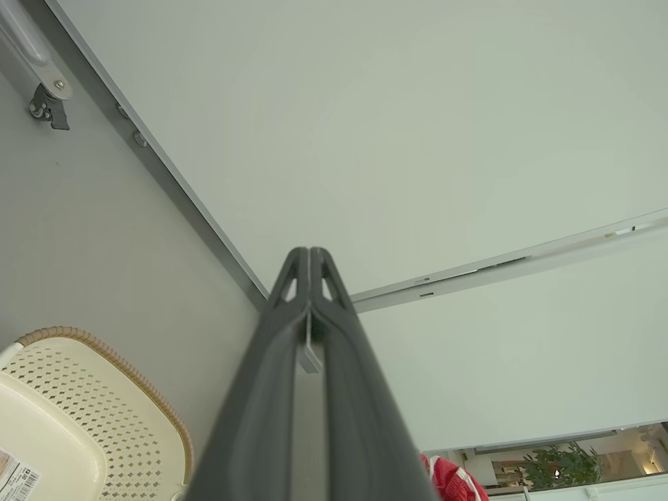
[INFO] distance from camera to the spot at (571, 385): 1195 millimetres
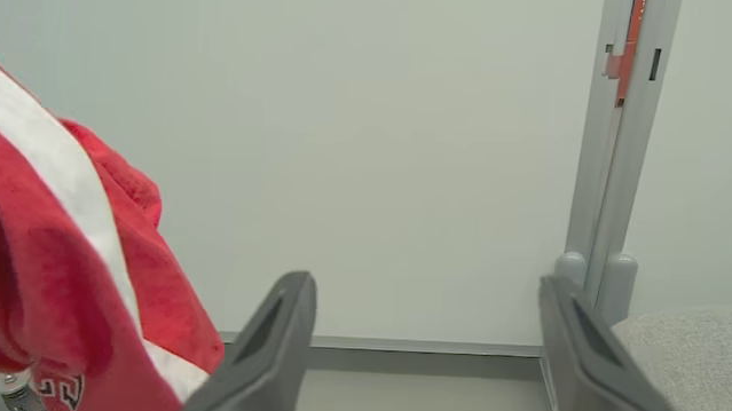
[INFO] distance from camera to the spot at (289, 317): 97 millimetres
